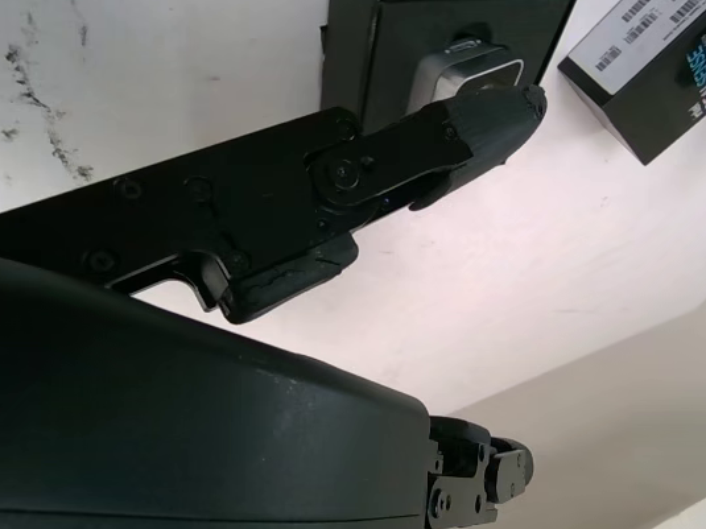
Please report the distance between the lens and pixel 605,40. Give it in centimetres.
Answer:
24.7
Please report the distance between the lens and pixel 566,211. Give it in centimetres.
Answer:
38.7
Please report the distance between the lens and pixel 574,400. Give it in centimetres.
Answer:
95.6
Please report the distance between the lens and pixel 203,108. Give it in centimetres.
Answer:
20.8
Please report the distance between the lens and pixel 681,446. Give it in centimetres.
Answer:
90.3
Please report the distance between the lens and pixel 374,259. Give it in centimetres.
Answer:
33.0
